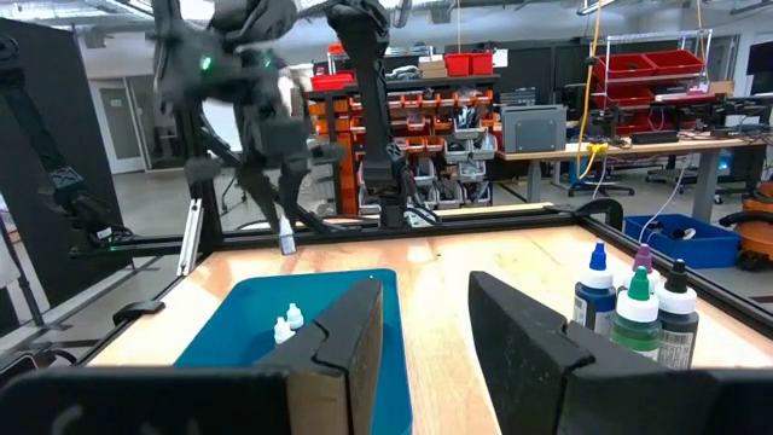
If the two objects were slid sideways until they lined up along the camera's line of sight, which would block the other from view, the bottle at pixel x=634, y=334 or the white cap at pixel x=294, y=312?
the bottle
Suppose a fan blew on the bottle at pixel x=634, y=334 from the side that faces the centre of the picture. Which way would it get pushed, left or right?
right
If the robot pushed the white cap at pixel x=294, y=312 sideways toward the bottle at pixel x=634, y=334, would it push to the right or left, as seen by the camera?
right
